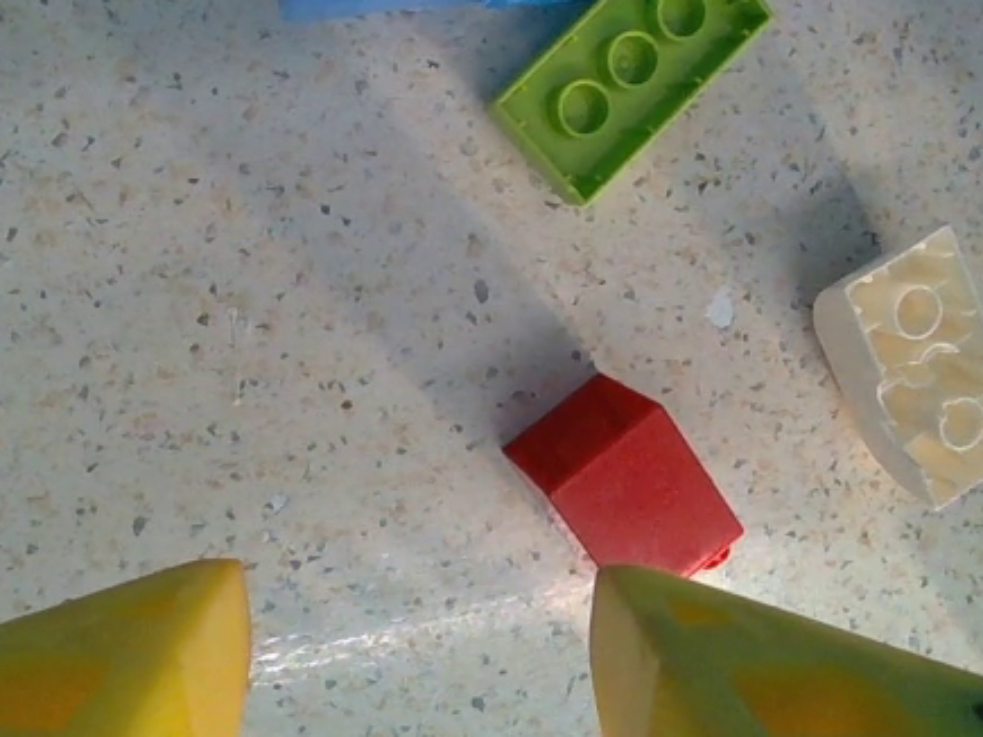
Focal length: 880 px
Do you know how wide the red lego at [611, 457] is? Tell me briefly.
31 millimetres wide.
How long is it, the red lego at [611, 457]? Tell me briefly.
That's around 48 millimetres.
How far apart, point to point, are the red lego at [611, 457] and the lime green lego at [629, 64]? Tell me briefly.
They're about 88 millimetres apart.
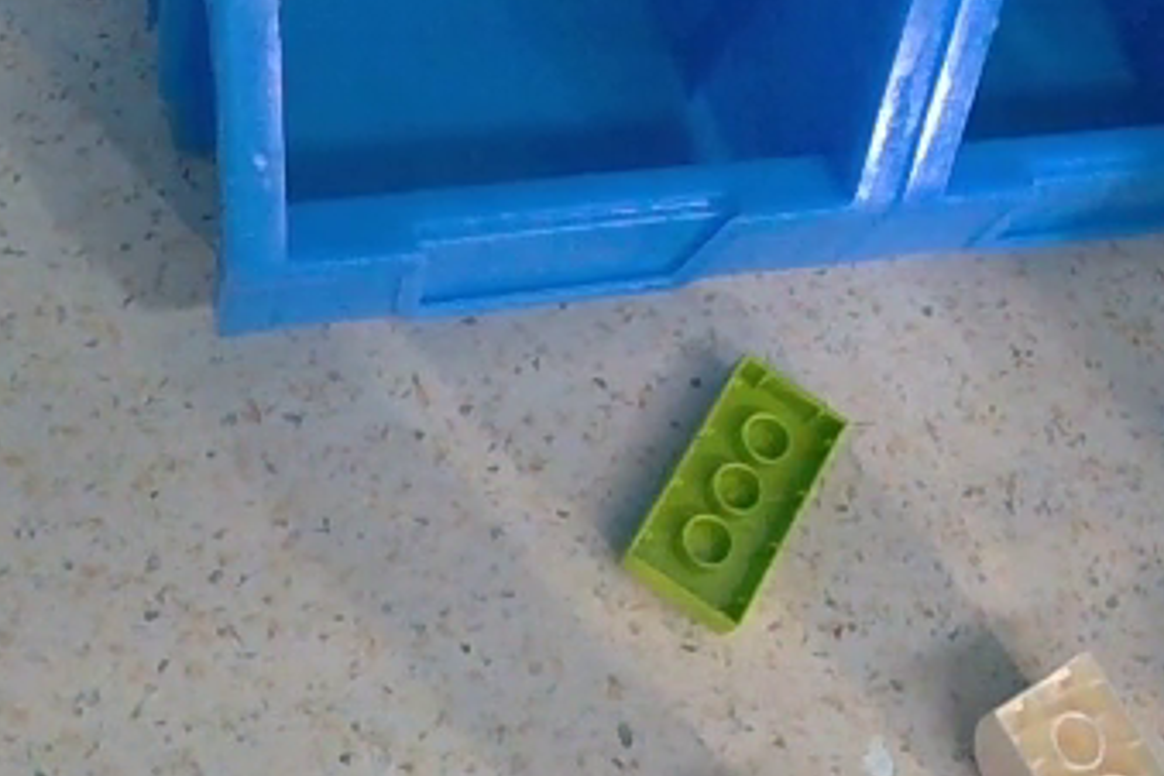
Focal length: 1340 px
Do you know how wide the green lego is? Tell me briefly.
30 millimetres wide.
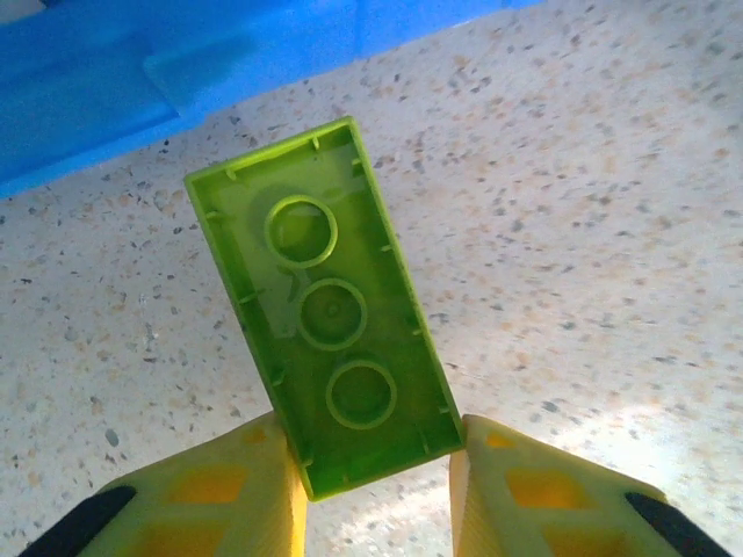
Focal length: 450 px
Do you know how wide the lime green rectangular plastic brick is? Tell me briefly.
31 millimetres wide.
